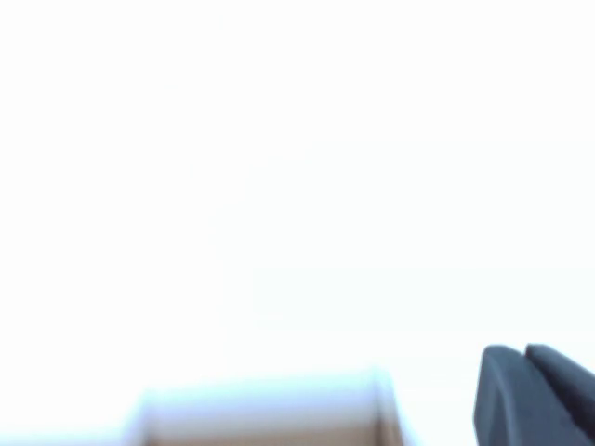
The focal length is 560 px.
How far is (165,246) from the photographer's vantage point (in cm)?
63.6

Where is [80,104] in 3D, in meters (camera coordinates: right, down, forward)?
(-0.234, -0.143, 0.617)

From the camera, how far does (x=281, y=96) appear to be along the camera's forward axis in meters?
0.618

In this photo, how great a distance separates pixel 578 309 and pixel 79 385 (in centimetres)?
57.8

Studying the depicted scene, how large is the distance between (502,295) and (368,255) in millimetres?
160

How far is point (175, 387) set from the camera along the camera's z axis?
633 millimetres

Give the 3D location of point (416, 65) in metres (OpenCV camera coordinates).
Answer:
(0.131, -0.186, 0.618)

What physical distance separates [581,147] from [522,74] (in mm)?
104

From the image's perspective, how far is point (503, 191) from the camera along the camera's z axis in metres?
0.636

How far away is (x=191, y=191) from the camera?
0.630 meters

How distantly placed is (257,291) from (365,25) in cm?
31.5

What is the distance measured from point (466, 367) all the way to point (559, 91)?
1.069 feet

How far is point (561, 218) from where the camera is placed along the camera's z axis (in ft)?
2.102

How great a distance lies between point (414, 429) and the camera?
66.5cm

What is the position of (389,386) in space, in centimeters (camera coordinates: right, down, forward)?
(10.2, 16.5, 61.8)

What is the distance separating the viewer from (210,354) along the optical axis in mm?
651

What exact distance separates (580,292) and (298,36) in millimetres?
428

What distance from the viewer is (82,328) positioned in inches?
25.37
